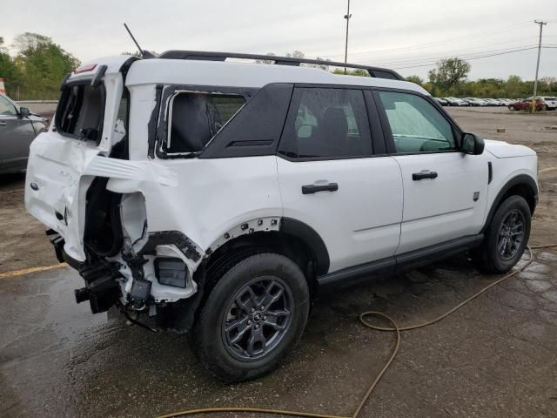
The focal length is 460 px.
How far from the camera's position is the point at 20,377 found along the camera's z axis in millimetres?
2873

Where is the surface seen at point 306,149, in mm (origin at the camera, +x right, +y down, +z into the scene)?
(182, -385, 2939)

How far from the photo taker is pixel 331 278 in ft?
10.2

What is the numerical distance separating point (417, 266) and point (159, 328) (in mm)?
2116

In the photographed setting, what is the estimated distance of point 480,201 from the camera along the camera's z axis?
13.2 feet

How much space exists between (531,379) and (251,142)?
2289mm

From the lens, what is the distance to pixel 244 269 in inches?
103

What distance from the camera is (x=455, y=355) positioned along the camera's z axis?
3129 mm

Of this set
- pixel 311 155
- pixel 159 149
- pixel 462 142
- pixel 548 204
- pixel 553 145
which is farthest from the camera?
pixel 553 145

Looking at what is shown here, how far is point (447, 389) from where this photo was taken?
2.76 m

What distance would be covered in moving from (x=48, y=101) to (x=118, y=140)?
150 ft

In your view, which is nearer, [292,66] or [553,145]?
[292,66]

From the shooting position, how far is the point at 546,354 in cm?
314

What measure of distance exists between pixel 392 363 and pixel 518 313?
1433mm

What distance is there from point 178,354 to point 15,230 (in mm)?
4026

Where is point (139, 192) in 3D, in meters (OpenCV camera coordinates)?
(-0.70, -0.09, 2.30)

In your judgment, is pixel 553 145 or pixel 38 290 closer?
pixel 38 290

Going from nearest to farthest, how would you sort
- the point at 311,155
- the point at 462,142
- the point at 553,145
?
the point at 311,155
the point at 462,142
the point at 553,145

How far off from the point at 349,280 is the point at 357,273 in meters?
0.09

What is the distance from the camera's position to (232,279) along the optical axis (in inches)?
101

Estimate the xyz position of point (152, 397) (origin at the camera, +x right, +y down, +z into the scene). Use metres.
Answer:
(-0.74, 1.11, 2.69)

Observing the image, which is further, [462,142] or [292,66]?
[462,142]

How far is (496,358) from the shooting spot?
10.2 ft
